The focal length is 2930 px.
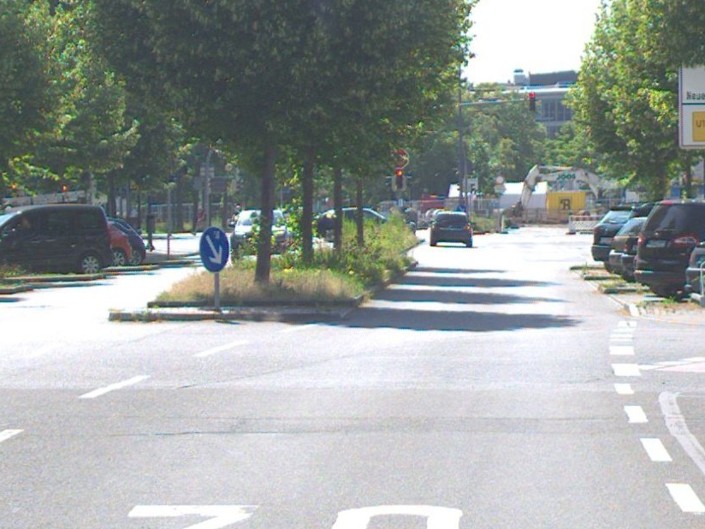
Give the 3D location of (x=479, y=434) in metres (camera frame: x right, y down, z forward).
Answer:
(0.84, 1.11, 19.27)

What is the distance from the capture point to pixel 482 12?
43.6 meters

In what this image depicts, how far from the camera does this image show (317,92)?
42854 millimetres

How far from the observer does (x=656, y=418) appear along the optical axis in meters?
20.4

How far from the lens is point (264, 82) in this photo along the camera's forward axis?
43.3m

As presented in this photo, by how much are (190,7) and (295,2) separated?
165 centimetres

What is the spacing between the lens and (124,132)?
3050 inches

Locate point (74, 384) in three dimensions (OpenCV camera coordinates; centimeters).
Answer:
(-228, 98, 2412)

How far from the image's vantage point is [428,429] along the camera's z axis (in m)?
19.6

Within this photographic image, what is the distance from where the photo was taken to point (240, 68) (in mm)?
42996

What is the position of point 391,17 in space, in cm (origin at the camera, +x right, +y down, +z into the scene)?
(56, -352, 4213)

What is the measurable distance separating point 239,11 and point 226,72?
1.08 m

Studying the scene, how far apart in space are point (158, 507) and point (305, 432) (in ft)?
16.2

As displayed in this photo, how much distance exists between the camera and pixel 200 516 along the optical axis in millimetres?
14300

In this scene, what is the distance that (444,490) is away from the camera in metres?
15.4
